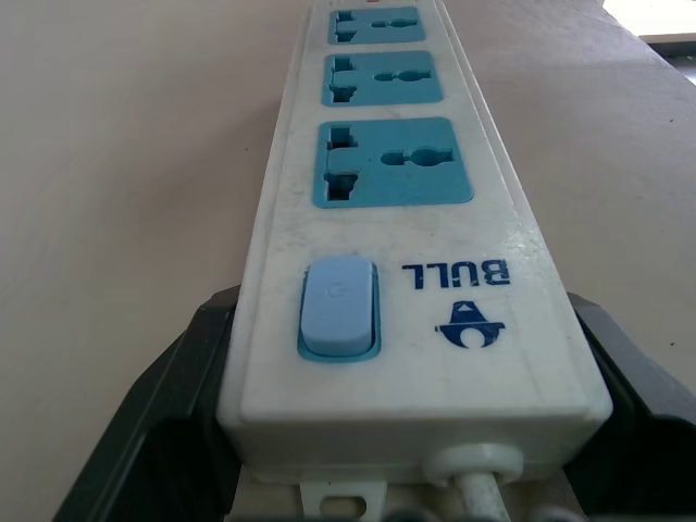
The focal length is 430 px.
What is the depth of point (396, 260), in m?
0.075
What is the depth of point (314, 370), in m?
0.063
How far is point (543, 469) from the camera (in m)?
0.071
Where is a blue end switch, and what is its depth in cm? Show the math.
Location: (338, 308)
Edge pixels: (301, 307), (376, 307)
Apparent size = 376 - 301 = 75 px
True size ≈ 1.2 cm
Depth = focal length · true size / apparent size = 430 · 1.2 / 75 = 6.9 cm
